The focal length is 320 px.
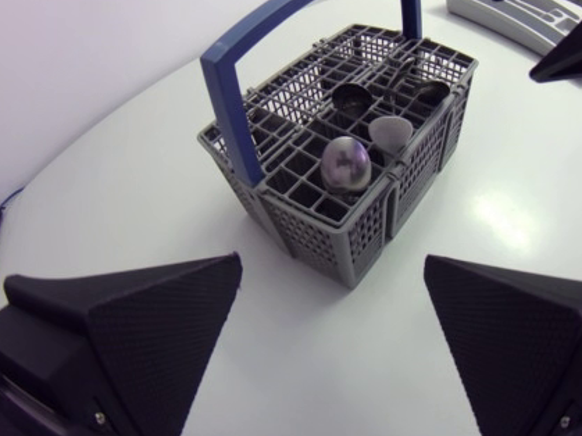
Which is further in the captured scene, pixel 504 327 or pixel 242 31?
pixel 242 31

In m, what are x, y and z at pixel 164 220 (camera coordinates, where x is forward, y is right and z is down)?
(0.362, -0.154, 0.005)

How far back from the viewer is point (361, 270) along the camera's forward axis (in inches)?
10.07

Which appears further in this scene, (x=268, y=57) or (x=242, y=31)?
(x=268, y=57)

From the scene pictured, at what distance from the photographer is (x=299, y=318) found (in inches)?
10.59

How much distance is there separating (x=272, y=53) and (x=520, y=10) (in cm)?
51.2

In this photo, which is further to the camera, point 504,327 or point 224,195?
point 224,195

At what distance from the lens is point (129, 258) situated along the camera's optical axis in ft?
1.131

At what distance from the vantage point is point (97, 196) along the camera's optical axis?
0.418m

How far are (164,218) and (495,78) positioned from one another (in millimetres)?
507

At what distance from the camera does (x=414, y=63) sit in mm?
237

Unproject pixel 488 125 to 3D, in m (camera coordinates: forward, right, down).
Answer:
(0.327, 0.246, -0.113)

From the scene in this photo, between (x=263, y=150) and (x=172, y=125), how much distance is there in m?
0.313

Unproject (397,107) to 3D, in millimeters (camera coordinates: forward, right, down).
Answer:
(209, 77, -80)

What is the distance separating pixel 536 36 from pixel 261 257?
56.9 cm

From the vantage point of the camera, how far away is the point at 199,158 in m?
0.403

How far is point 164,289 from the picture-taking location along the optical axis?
68 millimetres

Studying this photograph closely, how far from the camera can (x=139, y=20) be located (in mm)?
460

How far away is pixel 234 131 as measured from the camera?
6.46 inches

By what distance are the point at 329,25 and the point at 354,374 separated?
23.36 inches

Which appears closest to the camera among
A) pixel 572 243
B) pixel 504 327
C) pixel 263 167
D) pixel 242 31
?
pixel 504 327

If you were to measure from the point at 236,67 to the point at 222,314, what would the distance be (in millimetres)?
516

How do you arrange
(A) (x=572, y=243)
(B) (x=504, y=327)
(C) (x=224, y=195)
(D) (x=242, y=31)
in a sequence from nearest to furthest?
(B) (x=504, y=327) → (D) (x=242, y=31) → (A) (x=572, y=243) → (C) (x=224, y=195)
